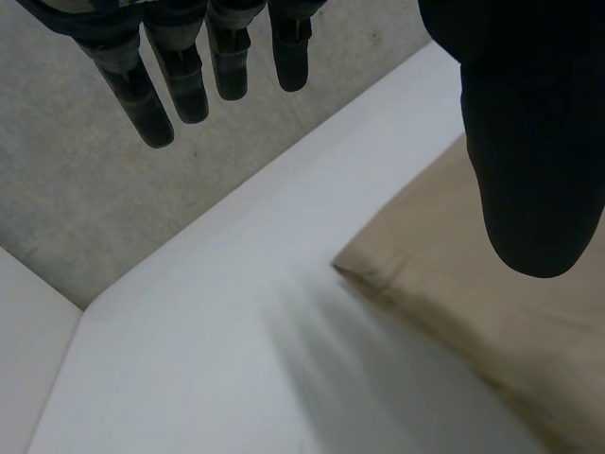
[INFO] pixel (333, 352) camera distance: 26.3 cm
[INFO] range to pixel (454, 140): 39.0 cm
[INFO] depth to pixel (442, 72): 57.3 cm
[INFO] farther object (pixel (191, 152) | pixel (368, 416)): pixel (191, 152)
